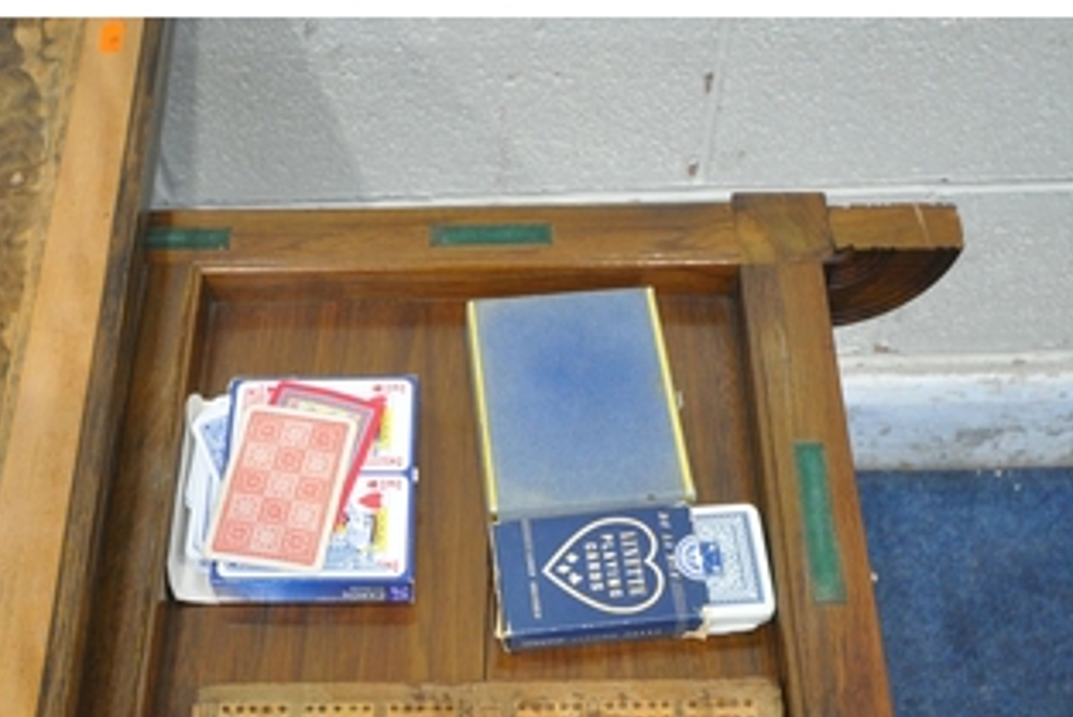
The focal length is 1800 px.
the spot at (73, 433) depth estimate - 731 mm
line length the blue card box near (594, 578) to the scattered playing card near (282, 488) - 143 mm
depth at the spot at (742, 101) - 1047 mm
distance from camera to the blue card box near (594, 578) - 771 mm
